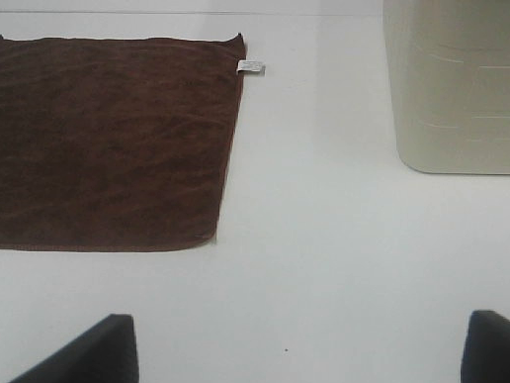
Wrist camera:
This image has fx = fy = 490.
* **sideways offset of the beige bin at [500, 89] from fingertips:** right by 0.17 meters
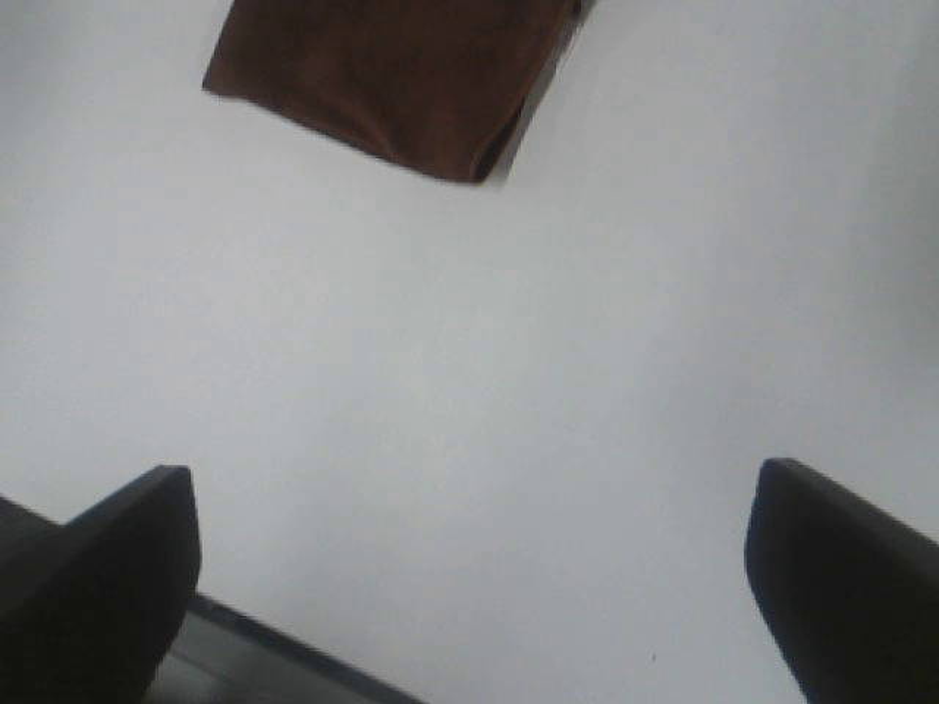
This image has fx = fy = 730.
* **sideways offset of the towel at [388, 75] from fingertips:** left by 0.04 meters
